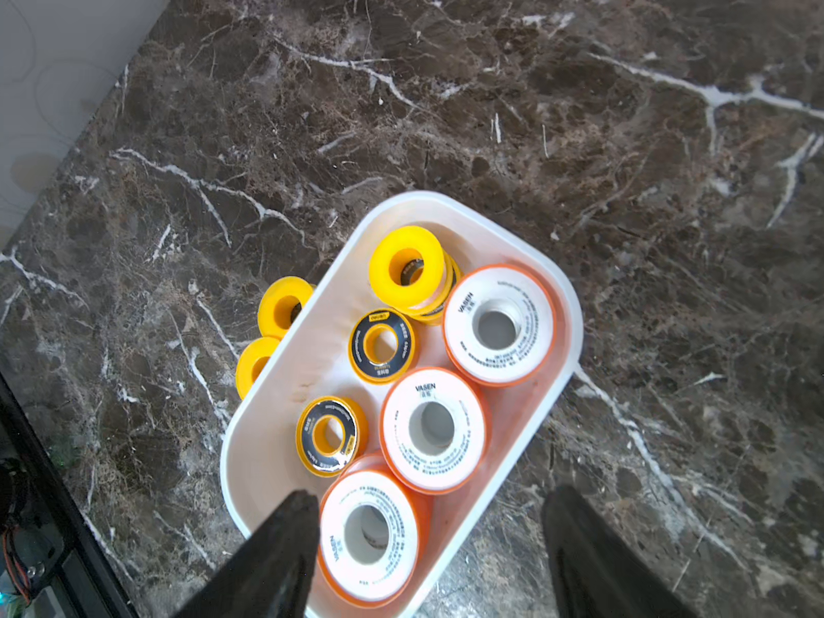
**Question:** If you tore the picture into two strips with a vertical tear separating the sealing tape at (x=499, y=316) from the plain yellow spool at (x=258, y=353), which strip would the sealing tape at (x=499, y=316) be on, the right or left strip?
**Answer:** right

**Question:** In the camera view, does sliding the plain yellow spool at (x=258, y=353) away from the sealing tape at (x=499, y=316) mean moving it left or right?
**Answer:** left

